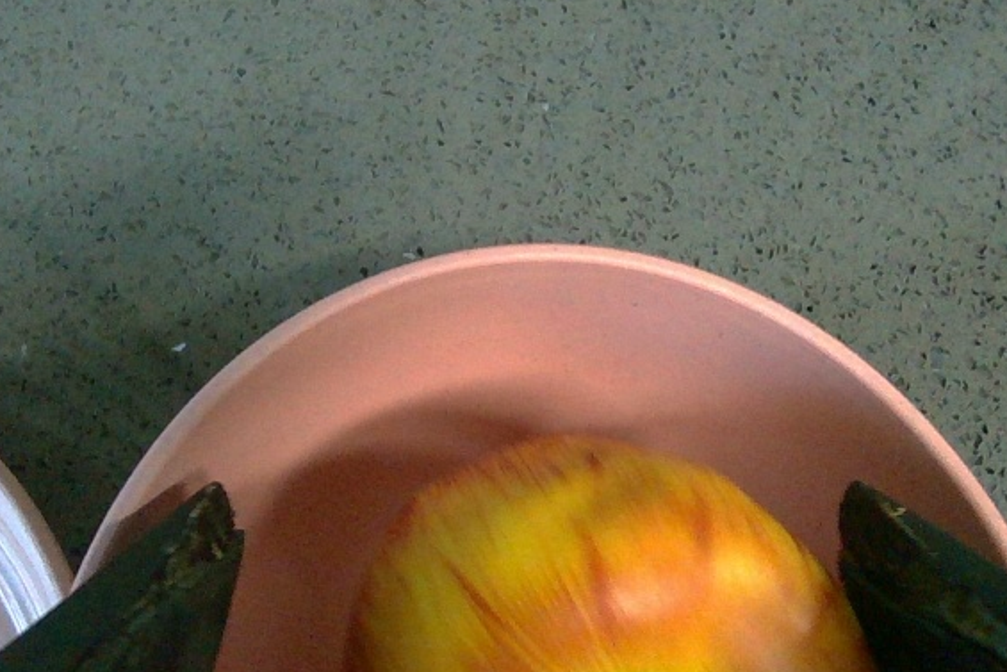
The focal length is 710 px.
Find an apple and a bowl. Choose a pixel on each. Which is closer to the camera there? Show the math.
Apple: at (580, 599), depth ≈ 7.8 cm
Bowl: at (450, 359), depth ≈ 12.3 cm
Compare the depths: 7.8 < 12.3
Closer: apple
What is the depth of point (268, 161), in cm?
18.3
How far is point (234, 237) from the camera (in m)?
0.17
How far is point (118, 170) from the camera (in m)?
0.18
